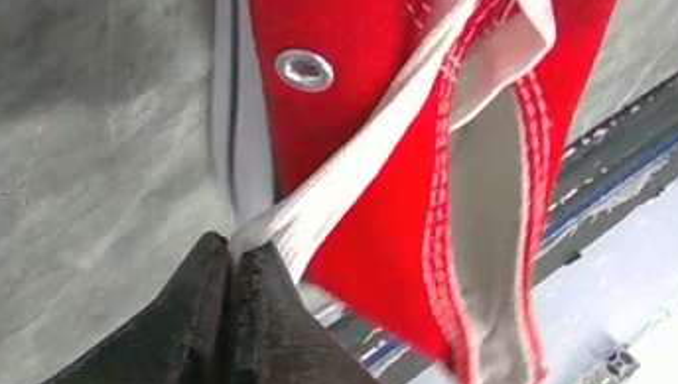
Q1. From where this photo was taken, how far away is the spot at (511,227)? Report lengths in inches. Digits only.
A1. 6.4

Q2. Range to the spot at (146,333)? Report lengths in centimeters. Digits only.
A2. 9.7

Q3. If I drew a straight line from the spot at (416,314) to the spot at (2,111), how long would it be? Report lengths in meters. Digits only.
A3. 0.081

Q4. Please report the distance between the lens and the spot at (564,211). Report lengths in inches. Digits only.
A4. 15.8

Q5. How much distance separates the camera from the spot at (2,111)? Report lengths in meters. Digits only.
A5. 0.139

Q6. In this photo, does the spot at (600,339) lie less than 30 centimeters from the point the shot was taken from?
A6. no

